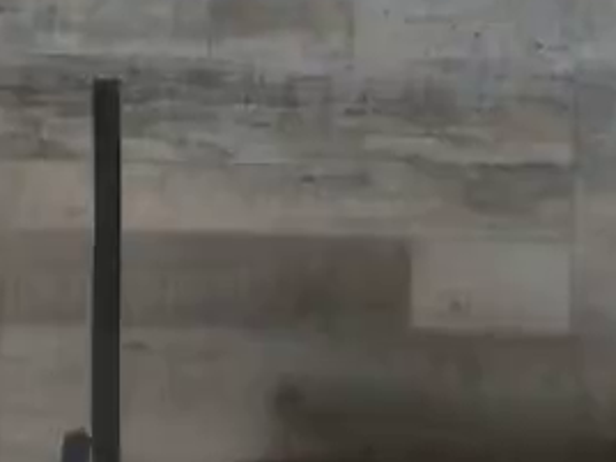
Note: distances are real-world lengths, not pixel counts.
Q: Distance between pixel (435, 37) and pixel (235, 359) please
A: 25.6 centimetres
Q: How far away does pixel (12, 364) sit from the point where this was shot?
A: 96.2 centimetres
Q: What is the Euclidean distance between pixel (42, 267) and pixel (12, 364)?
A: 6.8 centimetres
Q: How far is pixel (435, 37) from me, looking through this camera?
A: 92.9 centimetres
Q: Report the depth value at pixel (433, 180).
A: 92.8 centimetres
